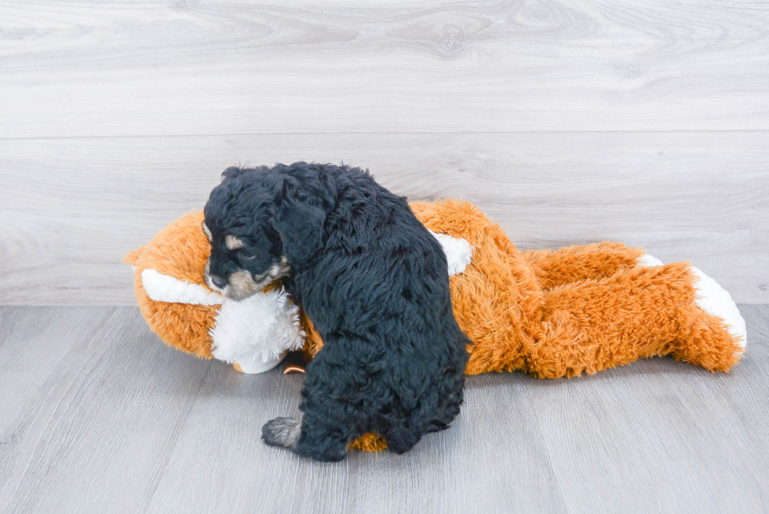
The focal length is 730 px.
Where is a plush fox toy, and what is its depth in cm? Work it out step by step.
Position in the image: (487, 303)
Edges: (139, 293), (741, 317)
Apparent size = √((741 − 139)² + (317 − 293)²) = 602 px
True size ≈ 67.1 cm
Distance = focal length × true size / apparent size = 730 × 67.1 / 602 = 81.4 cm
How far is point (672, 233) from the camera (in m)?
0.951
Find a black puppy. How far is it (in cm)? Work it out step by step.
Position in the image: (344, 299)
Edges: (267, 167), (422, 433)
Apparent size = √((422 − 267)² + (433 − 167)²) = 308 px
True size ≈ 28.4 cm
Distance = focal length × true size / apparent size = 730 × 28.4 / 308 = 67.3 cm
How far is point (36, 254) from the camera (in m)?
0.982
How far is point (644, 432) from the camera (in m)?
0.746
